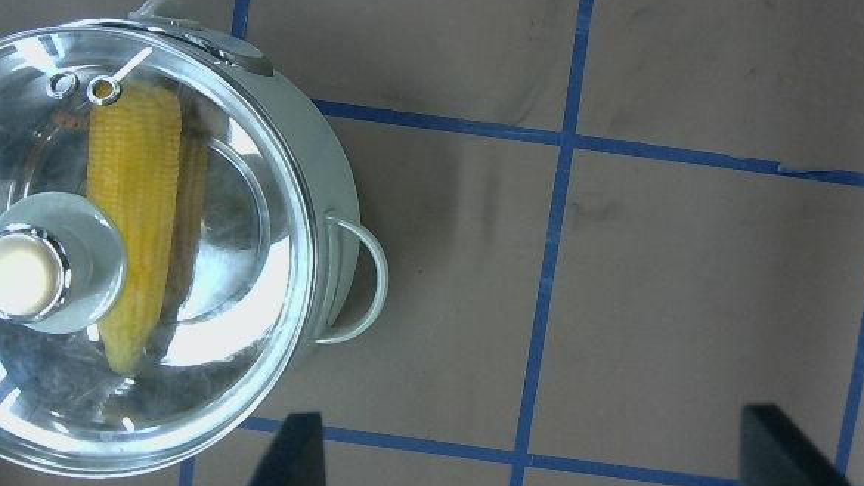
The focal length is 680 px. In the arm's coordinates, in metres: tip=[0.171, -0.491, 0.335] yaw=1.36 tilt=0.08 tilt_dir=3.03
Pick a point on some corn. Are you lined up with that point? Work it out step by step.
Corn: pixel (133, 132)
Spot straight below the gripper: (498, 245)
Offset right in the image ~ -0.211 m
Offset up in the image ~ 0.082 m
Image right, in the arm's axes = (cos(yaw), sin(yaw)) = (cos(1.36), sin(1.36)) = (0.209, 0.978)
Image up, in the arm's axes = (-sin(yaw), cos(yaw)) = (-0.978, 0.209)
Move = offset right * image right + offset up * image up = -0.211 * (0.209, 0.978) + 0.082 * (-0.978, 0.209) = (-0.124, -0.189) m
Goal = tip + move = (0.171, -0.491) + (-0.124, -0.189) = (0.047, -0.680) m
Distance to move = sqrt((-0.124)**2 + (-0.189)**2) = 0.226 m
Lined up (within 0.02 m)? 0.226 >= 0.02, so no
